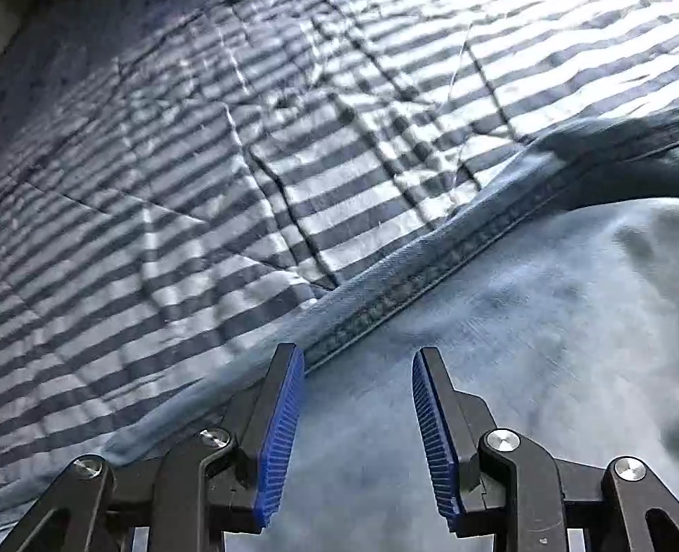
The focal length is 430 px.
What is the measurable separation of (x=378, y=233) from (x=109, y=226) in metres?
0.199

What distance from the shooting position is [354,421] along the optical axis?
0.167 meters

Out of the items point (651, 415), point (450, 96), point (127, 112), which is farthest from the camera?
point (127, 112)

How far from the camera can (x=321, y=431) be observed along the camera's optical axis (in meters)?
0.169

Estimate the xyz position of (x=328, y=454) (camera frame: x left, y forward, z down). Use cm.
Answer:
(0.5, 16.5, 7.2)

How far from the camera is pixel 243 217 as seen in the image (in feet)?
0.820

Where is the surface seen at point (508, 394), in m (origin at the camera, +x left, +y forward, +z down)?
(-0.062, 0.148, 0.045)

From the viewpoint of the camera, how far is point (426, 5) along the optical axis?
29.9 centimetres

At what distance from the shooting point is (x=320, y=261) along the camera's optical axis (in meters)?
0.221

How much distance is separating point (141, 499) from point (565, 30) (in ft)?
1.143

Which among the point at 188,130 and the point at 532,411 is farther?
the point at 188,130

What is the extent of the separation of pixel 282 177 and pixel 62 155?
0.272m

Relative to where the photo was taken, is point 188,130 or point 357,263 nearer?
point 357,263

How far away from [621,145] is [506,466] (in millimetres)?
168

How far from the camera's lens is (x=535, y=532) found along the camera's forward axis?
0.054 m

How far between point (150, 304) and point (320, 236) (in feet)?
0.364

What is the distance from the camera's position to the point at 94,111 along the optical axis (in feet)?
1.247

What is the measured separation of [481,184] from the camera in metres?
0.212

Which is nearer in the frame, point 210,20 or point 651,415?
point 651,415

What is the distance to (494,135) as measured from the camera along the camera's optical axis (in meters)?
0.225

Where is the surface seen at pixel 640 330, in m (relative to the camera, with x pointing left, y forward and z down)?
(-0.117, 0.139, 0.024)

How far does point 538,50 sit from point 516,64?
24mm

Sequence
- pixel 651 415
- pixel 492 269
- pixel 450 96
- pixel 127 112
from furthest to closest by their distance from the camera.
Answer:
pixel 127 112, pixel 450 96, pixel 492 269, pixel 651 415
